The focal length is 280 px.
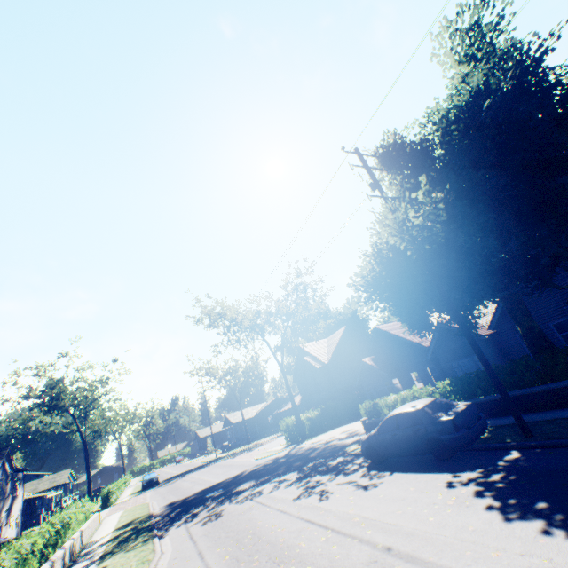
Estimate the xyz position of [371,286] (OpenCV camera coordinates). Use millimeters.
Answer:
(4608, 117, 14969)

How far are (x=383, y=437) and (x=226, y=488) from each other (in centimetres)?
1174

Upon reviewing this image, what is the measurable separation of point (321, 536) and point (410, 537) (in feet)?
7.59

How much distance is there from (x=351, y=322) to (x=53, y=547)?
6905 cm

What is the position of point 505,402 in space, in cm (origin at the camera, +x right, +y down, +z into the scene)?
(657, 352, 843)

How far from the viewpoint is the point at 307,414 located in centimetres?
2994

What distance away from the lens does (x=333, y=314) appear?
76812mm

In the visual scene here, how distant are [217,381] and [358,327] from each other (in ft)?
124

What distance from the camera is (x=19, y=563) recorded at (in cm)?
926

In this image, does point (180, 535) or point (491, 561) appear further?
point (180, 535)

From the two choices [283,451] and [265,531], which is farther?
[283,451]

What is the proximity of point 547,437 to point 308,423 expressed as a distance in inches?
1010

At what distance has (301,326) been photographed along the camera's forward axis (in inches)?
1224

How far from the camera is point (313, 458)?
16.7 metres

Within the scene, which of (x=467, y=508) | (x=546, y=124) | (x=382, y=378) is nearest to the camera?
(x=467, y=508)

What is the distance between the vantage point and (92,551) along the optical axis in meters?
13.0

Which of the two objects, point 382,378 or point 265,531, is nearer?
point 265,531

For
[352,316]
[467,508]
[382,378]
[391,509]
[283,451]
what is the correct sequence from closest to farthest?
[467,508] → [391,509] → [283,451] → [382,378] → [352,316]

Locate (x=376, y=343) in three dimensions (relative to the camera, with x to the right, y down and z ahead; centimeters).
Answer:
(980, 624, 3002)

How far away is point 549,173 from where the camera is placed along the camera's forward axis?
27.2 feet

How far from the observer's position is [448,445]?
28.9 feet

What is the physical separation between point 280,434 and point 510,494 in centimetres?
4806

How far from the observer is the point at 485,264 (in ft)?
34.7
